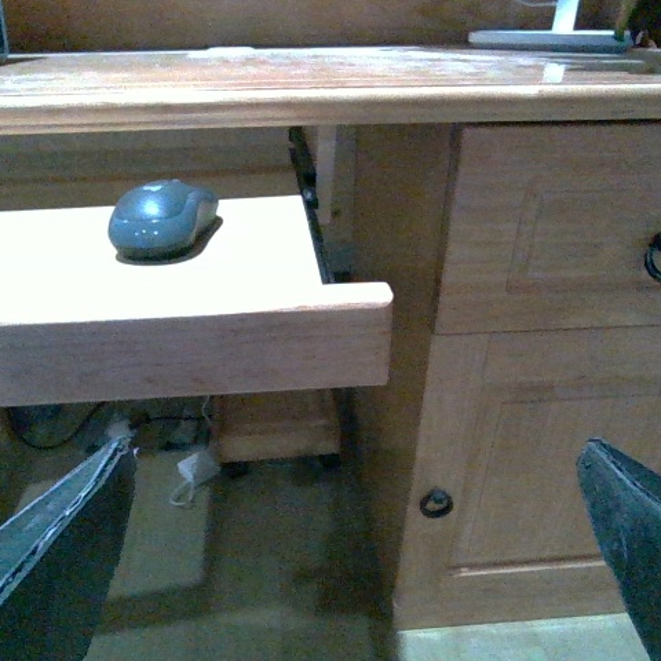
- end effector tip to the mouse at column 161, row 216 distance (cm): 26.5
